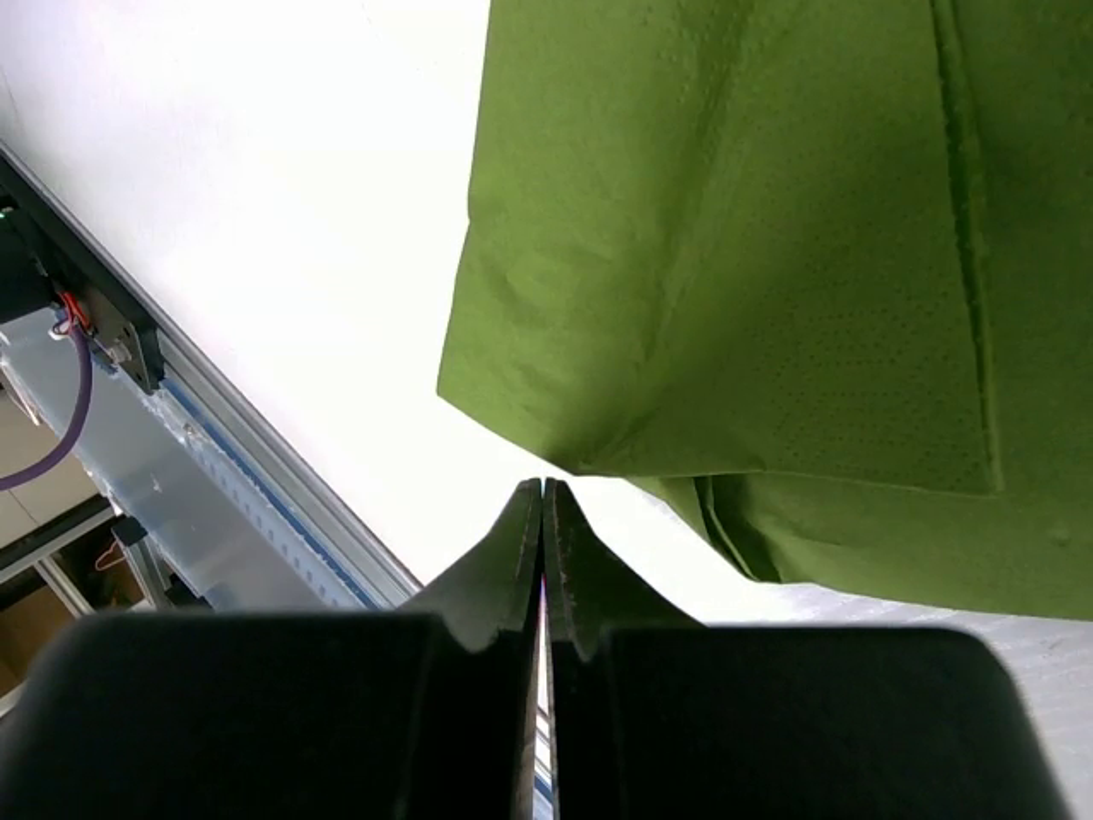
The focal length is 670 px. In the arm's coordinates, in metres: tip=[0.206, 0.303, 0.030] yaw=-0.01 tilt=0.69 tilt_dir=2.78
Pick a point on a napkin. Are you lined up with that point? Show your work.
Napkin: pixel (767, 257)
Where the gripper would land if lowered straight down: (550, 474)
Gap right in the image ~ 0.035 m
Gap up in the image ~ 0.058 m
Image right, in the arm's axes = (cos(yaw), sin(yaw)) = (cos(-0.01), sin(-0.01)) = (1.000, -0.010)
Image up, in the arm's axes = (-sin(yaw), cos(yaw)) = (0.010, 1.000)
Move = gap right * image right + gap up * image up = 0.035 * (1.000, -0.010) + 0.058 * (0.010, 1.000) = (0.036, 0.058) m
Goal = tip + move = (0.206, 0.303) + (0.036, 0.058) = (0.242, 0.361) m
Distance to move = sqrt(0.036**2 + 0.058**2) = 0.068 m
Lined up (within 0.02 m)? 0.068 >= 0.02, so no
